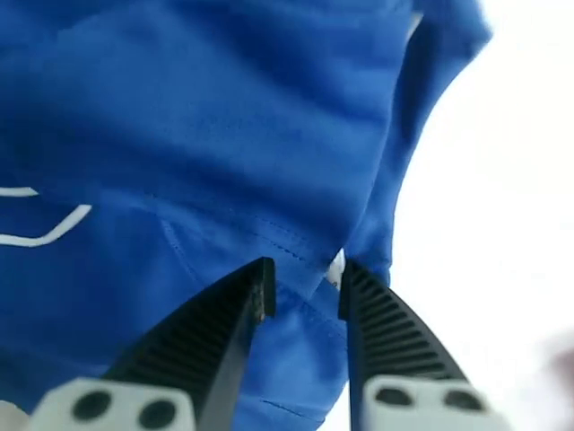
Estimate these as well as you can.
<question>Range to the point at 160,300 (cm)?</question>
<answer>roughly 14.8cm</answer>
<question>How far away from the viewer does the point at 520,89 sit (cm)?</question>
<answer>roughly 12.3cm</answer>
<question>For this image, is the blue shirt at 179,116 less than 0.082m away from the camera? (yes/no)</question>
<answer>no</answer>
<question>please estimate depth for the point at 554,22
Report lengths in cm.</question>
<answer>roughly 11.5cm</answer>
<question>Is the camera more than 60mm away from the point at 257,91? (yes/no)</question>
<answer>yes</answer>
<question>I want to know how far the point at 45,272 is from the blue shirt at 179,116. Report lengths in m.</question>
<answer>roughly 0.078m</answer>
